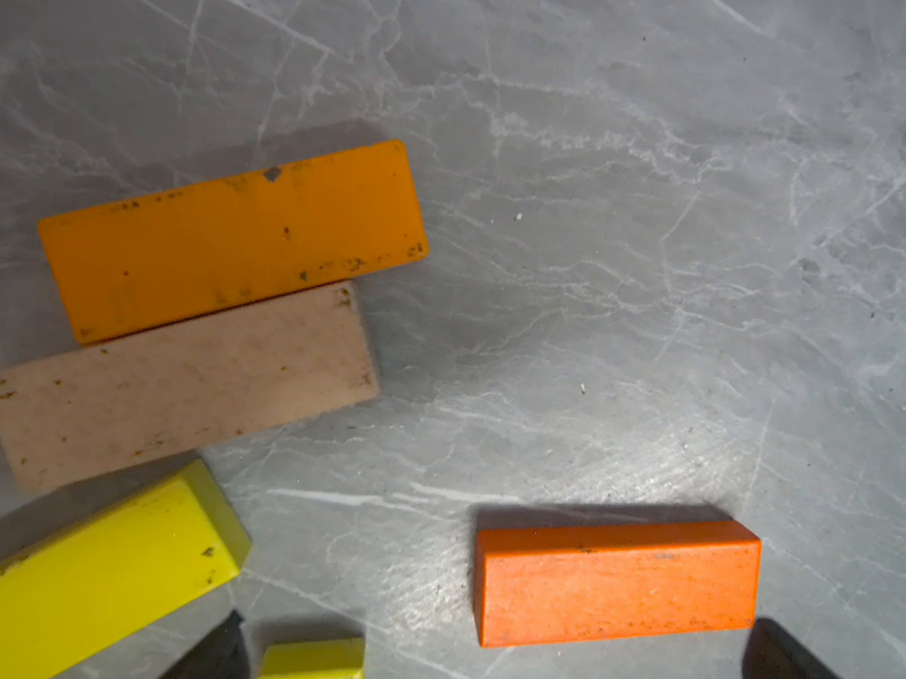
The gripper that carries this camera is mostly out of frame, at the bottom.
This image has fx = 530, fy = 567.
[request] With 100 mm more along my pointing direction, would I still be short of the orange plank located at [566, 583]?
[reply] No
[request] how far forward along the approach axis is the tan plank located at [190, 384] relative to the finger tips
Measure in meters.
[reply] 0.050 m ahead.
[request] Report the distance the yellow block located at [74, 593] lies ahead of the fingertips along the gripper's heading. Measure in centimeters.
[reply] Around 2.9 cm to go.
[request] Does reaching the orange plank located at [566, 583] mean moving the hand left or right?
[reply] The orange plank located at [566, 583]? right.
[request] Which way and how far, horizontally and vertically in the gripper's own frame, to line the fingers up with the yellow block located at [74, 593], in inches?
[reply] It's 4.2 in to the left and 0.8 in down in the gripper's frame.
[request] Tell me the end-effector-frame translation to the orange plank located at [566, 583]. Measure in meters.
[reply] Measured from the fingertips in the tool frame, the orange plank located at [566, 583] lies 0.019 m to the right, 0.038 m down and 0.047 m forward.
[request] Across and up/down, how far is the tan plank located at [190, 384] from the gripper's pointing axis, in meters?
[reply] To center the tan plank located at [190, 384] on the tool axis, the gripper moves 0.076 m to the left and 0.023 m up.
